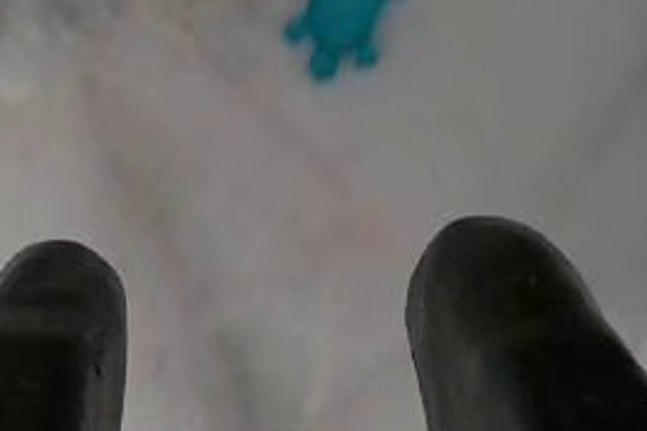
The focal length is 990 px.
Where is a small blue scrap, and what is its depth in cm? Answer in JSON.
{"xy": [347, 13], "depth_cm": 68.3}
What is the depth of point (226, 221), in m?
0.68
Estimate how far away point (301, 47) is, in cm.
68.6
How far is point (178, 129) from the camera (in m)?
0.69
